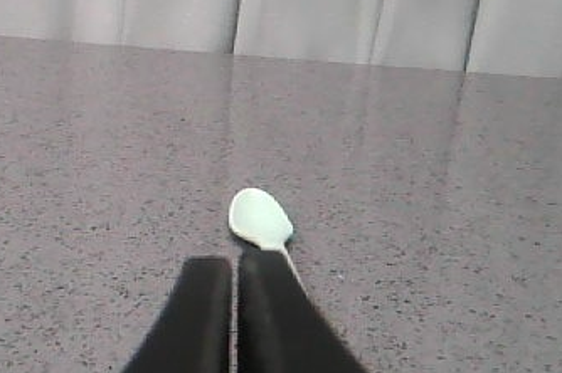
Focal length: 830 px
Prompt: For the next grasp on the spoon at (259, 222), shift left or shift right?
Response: right

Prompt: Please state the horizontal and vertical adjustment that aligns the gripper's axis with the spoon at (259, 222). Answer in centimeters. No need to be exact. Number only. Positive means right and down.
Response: [2, 14]

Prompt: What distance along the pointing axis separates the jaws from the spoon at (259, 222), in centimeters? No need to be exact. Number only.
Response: 27

